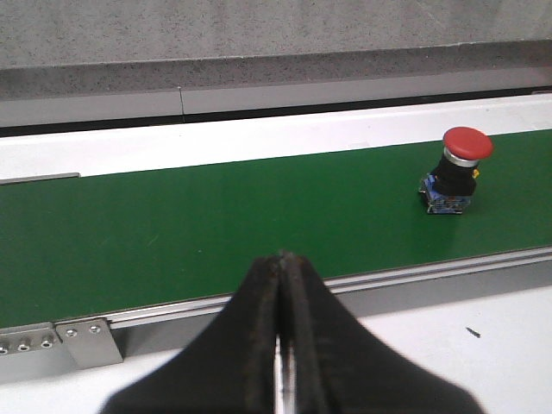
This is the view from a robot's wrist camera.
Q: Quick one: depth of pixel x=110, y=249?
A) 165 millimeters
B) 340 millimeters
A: B
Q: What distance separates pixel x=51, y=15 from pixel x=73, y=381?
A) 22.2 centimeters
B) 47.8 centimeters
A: B
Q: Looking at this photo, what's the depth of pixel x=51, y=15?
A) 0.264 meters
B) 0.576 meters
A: B
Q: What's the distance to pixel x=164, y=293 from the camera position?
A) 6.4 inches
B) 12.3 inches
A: B
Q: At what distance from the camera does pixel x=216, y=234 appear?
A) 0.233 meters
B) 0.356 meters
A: B
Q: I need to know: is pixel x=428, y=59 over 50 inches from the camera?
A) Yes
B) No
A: B
